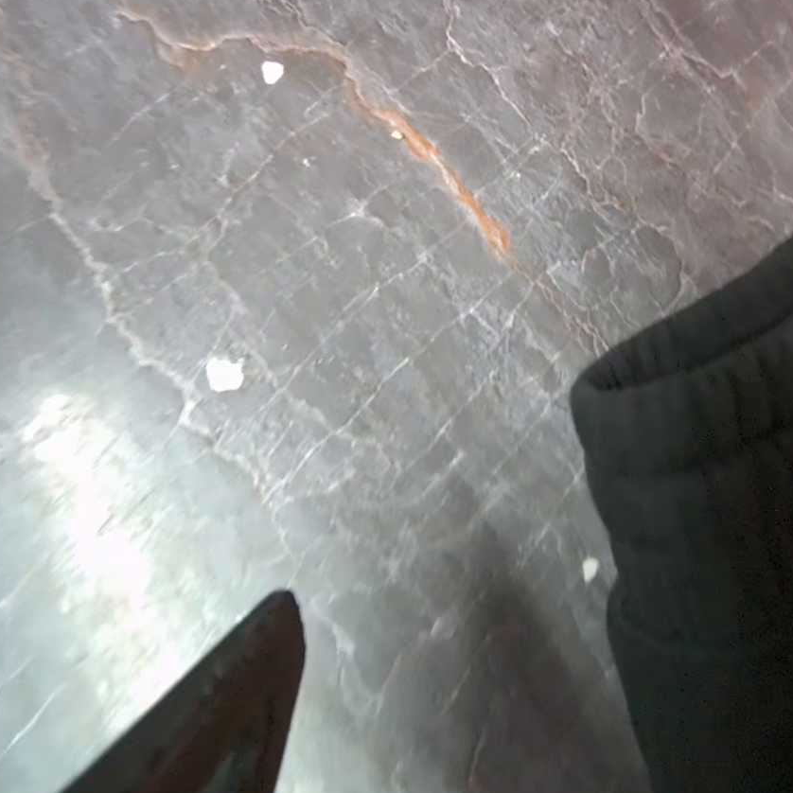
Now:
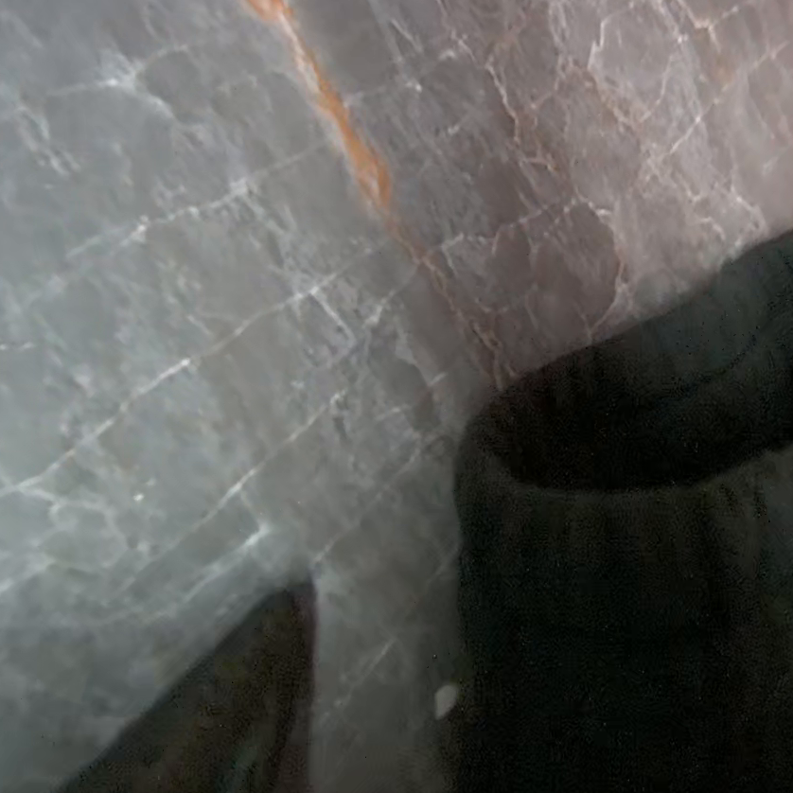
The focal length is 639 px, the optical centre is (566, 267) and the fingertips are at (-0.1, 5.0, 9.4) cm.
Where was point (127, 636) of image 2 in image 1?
[395, 514]
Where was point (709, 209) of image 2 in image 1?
[754, 209]
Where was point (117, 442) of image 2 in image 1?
[378, 407]
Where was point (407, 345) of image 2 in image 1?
[533, 337]
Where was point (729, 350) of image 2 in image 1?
[778, 307]
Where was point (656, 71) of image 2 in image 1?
[691, 119]
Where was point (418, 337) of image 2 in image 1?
[539, 331]
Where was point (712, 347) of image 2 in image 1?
[762, 307]
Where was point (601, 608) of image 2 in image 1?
[638, 456]
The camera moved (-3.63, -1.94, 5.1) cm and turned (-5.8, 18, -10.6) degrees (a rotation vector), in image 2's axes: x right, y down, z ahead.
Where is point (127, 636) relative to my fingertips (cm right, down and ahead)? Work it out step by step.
Same point in image 1: (395, 514)
Lens distortion: small
With the camera's turn undone = (395, 514) rotated by (5.8, -18, 10.6) degrees = (118, 415)
Shift in y = 415 - 636 = -221 px
Pixels from centre = 415 - 267 = 148 px
Depth = (focal length · move down - pixels from centre · move ahead) / shift = (639 · (-1.94) - 148 · 5.1) / (-221) = (-1239.66 - 754.8) / (-221) = -1994.46 / (-221) = 9.0 cm
Right of the camera ≈ -6.2 cm
Down from the camera ≈ 4.9 cm
From the fingertips = (right, down, depth) - fingertips = (-6.2, 4.9, 9.0) - (-0.1, 5.0, 9.4) = (-6.1, -0.1, -0.4) cm
Between the fingers? no
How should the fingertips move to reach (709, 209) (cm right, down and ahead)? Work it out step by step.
Same point in image 1: (754, 209)
Lens distortion: small
With the camera's turn undone = (754, 209) rotated by (5.8, -18, 10.6) degrees = (563, 163)
Shift in x = 563 - 709 = -146 px
Pixels from centre = 563 - 566 = -3 px
Depth = (focal length · move right - pixels from centre · move ahead) / shift = (639 · (-3.63) - (-3) · 5.1) / (-146) = (-2319.57 - (-15.3)) / (-146) = -2304.27 / (-146) = 15.8 cm
Right of the camera = (x - centre x) · depth / focal length = (709 - 566) · 15.8 / 639 = 3.5 cm
Down from the camera = (y - centre y) · depth / focal length = (209 - 267) · 15.8 / 639 = -1.4 cm
From the fingertips = (right, down, depth) - fingertips = (3.5, -1.4, 15.8) - (-0.1, 5.0, 9.4) = (3.6, -6.4, 6.4) cm
Between the fingers? no
